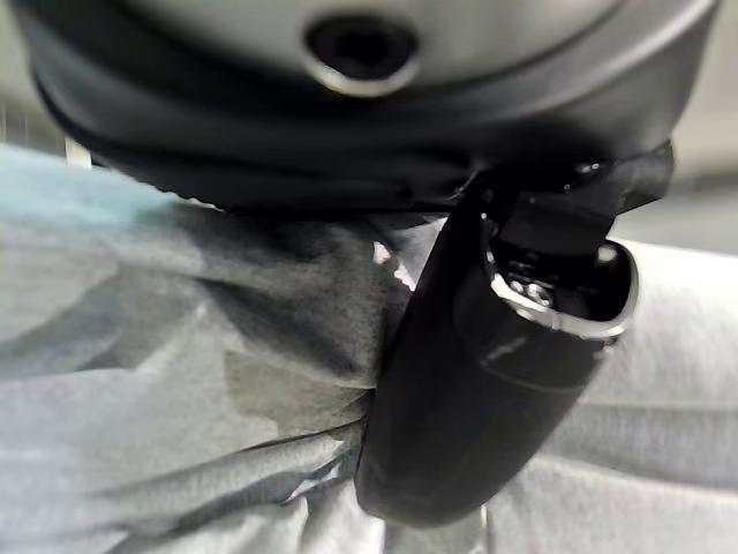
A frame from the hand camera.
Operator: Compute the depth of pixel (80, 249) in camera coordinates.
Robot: About 3.7 inches
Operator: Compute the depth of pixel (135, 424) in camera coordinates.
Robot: About 4.1 inches
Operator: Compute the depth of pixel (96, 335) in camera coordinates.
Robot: About 4.0 inches
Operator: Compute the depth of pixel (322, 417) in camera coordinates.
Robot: About 4.1 inches
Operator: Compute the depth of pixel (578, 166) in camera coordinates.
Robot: About 2.4 inches
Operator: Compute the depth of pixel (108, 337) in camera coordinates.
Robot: About 4.0 inches
